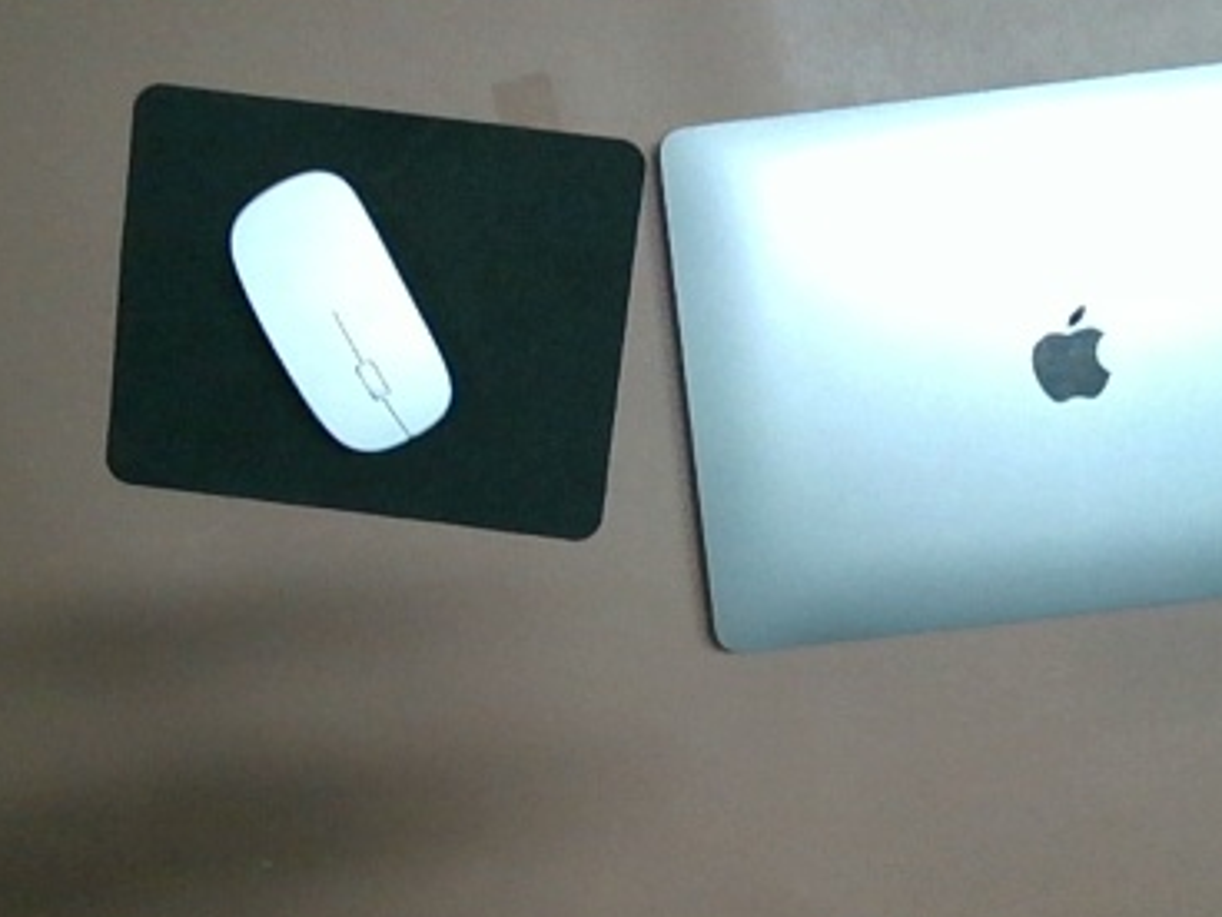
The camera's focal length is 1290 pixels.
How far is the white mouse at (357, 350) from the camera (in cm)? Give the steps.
True span ≈ 11.1 cm
Opposite edges: (271, 187), (404, 439)
Apparent span = √((404 − 271)² + (439 − 187)²) = 285 px
Distance = focal length × true span ÷ apparent span = 1290 × 11.1 ÷ 285 = 50.2 cm
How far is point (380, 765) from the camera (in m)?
0.544
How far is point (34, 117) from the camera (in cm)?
51.4
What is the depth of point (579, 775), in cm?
54.3
